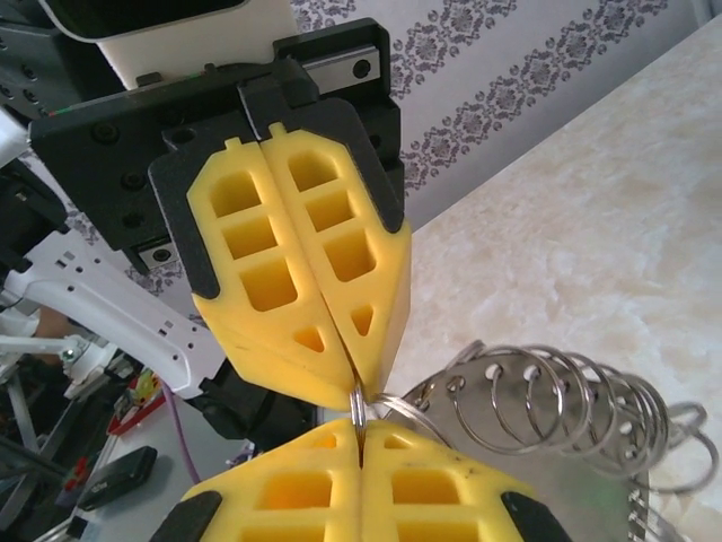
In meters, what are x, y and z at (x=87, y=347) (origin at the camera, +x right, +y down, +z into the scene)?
(-0.804, 0.210, 1.291)

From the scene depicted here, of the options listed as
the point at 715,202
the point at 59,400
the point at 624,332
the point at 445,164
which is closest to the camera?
the point at 624,332

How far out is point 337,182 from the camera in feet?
0.345

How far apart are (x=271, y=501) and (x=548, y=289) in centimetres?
43.5

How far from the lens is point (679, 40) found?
0.655m

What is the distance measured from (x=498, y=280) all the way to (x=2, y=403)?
12.141 ft

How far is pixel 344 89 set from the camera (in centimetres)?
14.1

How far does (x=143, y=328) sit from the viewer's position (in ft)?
1.383

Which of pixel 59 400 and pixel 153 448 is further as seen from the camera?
pixel 59 400

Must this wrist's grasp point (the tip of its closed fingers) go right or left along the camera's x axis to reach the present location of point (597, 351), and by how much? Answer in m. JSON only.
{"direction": "right", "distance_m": 0.197}

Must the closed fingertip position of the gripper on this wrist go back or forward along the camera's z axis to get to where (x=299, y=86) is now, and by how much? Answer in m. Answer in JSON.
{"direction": "forward", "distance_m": 0.022}

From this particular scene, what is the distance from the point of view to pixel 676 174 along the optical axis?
17.64 inches

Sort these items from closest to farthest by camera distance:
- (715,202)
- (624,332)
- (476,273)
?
(624,332) < (715,202) < (476,273)

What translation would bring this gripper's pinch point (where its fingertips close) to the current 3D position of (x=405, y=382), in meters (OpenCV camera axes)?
(0.048, 0.082, 0.398)

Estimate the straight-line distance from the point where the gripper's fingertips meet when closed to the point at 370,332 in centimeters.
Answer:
2.3

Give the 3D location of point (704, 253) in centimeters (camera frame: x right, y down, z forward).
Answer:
(28.8, -1.9, 36.9)

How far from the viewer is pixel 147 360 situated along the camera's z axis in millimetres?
432

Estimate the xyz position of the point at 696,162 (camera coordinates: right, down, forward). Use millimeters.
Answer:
(338, -115, 443)

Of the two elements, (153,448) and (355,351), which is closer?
(355,351)

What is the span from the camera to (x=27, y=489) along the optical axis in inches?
105.66

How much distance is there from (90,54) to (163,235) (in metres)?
0.099

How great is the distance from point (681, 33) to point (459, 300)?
21.36 inches

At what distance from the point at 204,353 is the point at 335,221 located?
15.18 inches

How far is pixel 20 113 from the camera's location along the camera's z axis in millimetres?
222

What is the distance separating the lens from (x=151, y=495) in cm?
66.3

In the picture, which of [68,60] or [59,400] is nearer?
[68,60]

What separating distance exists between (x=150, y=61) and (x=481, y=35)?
0.628 meters
